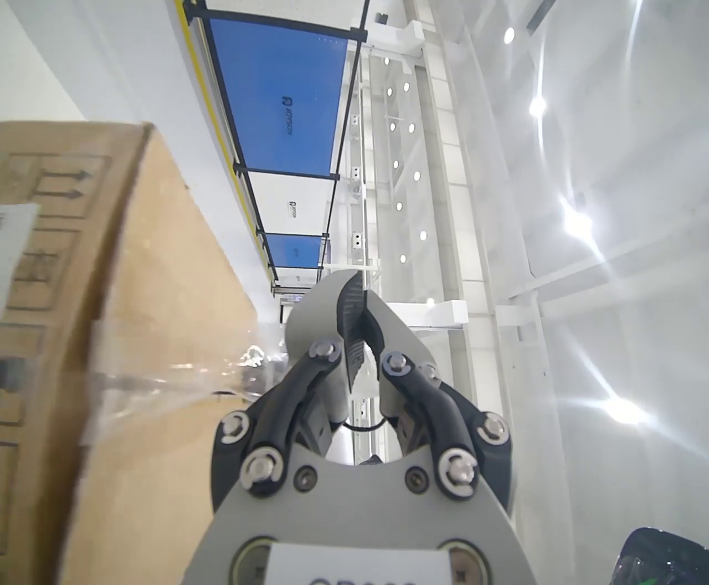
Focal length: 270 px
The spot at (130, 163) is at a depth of 0.11m.
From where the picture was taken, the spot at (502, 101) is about 4.09m away.
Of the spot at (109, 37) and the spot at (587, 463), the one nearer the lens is the spot at (109, 37).
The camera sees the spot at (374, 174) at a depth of 6.61m.
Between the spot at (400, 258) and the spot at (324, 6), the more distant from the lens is the spot at (400, 258).
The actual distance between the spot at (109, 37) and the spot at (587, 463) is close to 5.50m.
